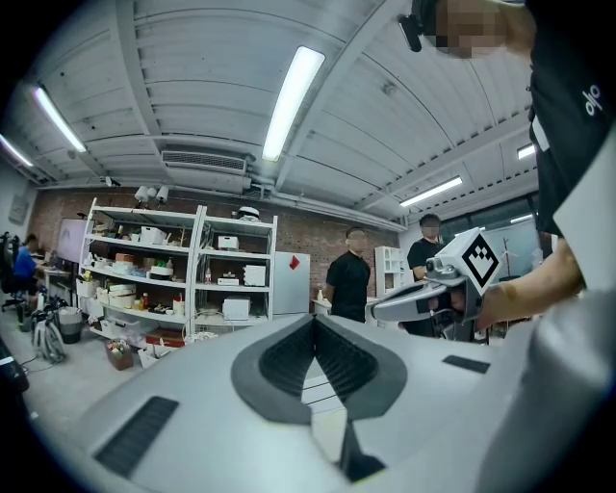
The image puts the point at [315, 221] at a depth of 2.97 m.
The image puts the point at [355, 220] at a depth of 3.31 m.
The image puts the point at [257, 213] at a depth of 1.88 m.
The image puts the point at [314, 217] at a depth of 2.98 m.
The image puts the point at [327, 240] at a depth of 3.02 m.
